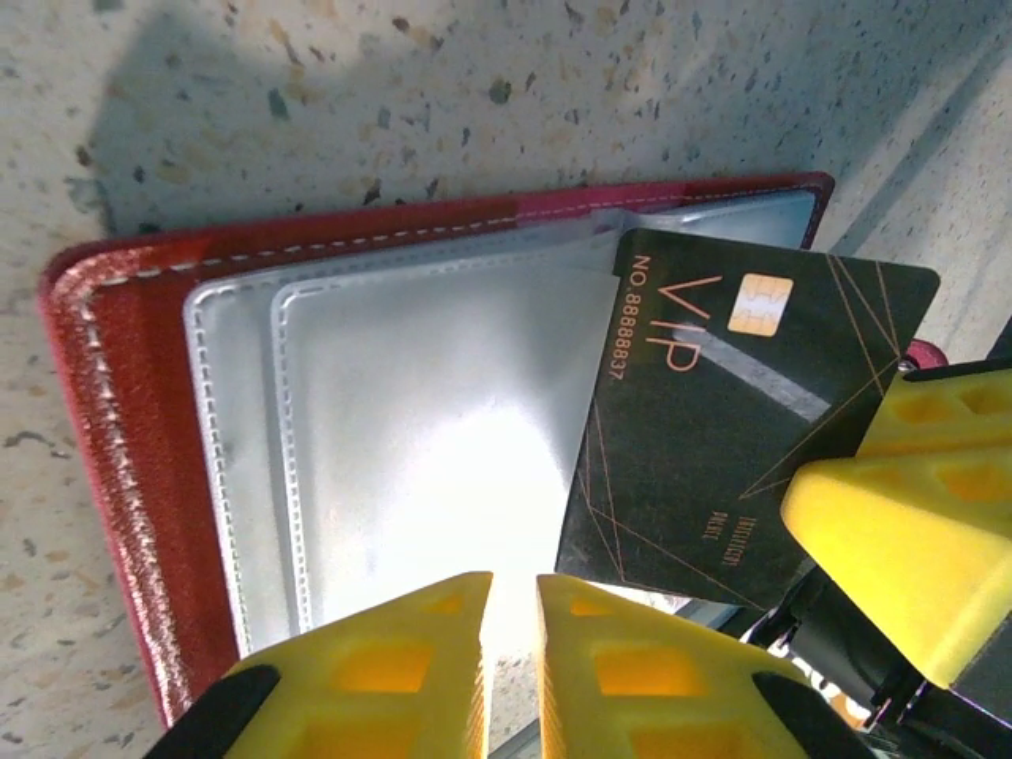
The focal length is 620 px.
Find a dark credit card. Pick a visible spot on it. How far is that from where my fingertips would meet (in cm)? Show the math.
Where the fingertips would meet: at (514, 604), depth ≈ 9.3 cm
Dark credit card: at (728, 429), depth ≈ 11.7 cm
Ahead = object depth - fingertip depth = 11.7 - 9.3 = 2.4 cm
Right of the fingertips ≈ 4.1 cm
Down from the fingertips ≈ -2.5 cm
Total distance = √(ahead² + right² + down²) = √(2.4² + 4.1² + (-2.5)²) = 5.4 cm
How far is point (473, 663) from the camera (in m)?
0.064
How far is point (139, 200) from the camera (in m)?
0.061
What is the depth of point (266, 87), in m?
0.064
